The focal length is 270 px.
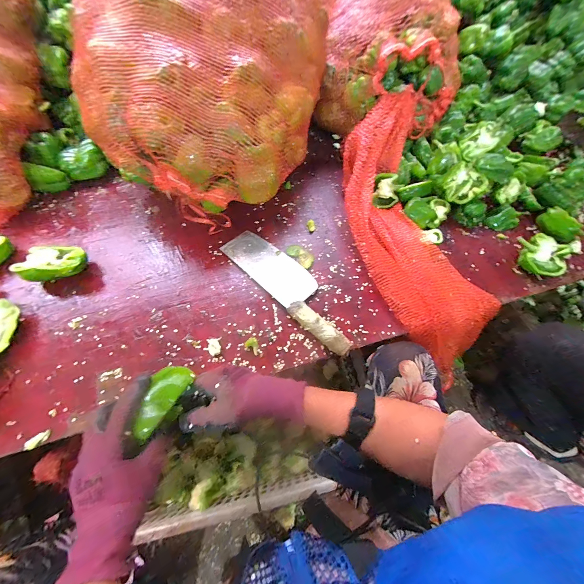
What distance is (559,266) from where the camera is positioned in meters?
0.54

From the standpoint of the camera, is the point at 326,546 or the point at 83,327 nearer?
the point at 326,546

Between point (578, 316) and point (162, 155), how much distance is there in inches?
36.02

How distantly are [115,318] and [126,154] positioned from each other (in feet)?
0.97

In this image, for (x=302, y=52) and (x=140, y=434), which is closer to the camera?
(x=140, y=434)

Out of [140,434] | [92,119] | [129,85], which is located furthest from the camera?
[92,119]

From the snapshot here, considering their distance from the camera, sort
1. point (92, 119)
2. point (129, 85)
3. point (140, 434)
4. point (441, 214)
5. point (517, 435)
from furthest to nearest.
point (517, 435) > point (441, 214) > point (92, 119) > point (129, 85) > point (140, 434)

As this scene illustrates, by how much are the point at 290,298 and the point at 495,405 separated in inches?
24.30

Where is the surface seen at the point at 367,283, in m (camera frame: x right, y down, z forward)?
(0.152, -0.018, 0.547)

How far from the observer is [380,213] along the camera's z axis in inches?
23.70

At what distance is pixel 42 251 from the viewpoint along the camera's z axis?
0.50 metres

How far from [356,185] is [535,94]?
20.73 inches

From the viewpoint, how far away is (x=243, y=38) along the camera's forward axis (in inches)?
17.81

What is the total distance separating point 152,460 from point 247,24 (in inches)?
25.62

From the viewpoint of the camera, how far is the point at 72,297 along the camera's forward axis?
50.6cm

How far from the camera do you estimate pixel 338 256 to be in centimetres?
57.8

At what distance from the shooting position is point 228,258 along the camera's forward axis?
1.815 feet

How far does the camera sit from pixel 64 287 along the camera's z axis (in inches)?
20.23

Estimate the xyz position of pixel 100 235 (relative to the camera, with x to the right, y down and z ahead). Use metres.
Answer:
(-0.402, -0.118, 0.568)

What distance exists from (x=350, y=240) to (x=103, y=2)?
1.878ft

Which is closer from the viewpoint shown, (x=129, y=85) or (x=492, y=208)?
(x=129, y=85)

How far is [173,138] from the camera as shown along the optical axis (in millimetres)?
427

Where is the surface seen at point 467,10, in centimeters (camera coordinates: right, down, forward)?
(44.6, -71.5, 69.0)
